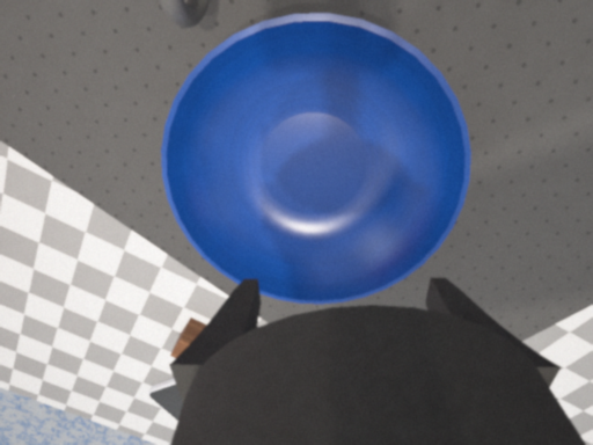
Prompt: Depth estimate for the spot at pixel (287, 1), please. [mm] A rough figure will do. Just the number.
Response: 195

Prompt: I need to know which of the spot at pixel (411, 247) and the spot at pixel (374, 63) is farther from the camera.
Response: spot at pixel (411, 247)

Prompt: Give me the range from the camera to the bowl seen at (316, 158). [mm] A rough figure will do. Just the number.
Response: 235

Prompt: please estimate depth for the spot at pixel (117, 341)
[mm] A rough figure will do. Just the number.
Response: 355

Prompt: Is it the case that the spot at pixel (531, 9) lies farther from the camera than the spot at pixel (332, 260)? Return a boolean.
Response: False

